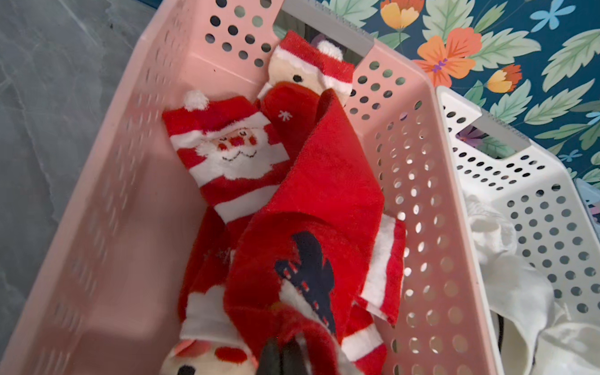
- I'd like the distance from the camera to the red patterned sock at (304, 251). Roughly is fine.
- 15 cm
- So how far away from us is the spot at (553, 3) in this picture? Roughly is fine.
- 29 cm
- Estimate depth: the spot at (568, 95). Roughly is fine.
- 38 cm
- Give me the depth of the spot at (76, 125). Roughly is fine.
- 19 cm
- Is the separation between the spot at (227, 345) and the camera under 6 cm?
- no
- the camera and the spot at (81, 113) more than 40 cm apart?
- no
